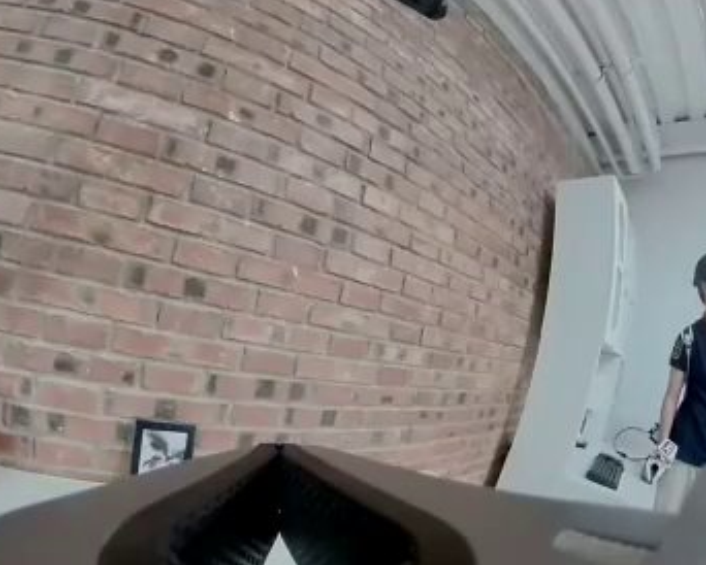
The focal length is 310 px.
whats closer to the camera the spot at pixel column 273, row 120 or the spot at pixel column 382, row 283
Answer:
spot at pixel column 273, row 120
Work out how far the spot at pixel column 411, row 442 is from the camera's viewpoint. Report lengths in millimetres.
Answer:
862
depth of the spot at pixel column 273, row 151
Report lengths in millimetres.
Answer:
563
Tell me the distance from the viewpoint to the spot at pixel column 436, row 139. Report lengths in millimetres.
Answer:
854
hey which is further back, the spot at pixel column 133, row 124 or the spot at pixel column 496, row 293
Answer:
spot at pixel column 496, row 293
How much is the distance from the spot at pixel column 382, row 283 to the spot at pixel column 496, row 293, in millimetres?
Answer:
538
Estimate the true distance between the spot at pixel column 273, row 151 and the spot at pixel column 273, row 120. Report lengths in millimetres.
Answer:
64
